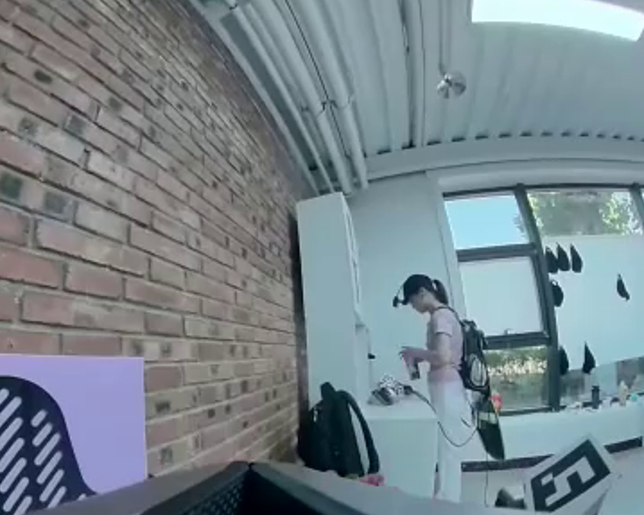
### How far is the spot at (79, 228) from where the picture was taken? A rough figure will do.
1 ft.

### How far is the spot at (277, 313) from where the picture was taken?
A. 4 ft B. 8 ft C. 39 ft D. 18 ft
A. 4 ft

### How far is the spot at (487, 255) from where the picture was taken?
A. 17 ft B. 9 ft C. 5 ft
B. 9 ft

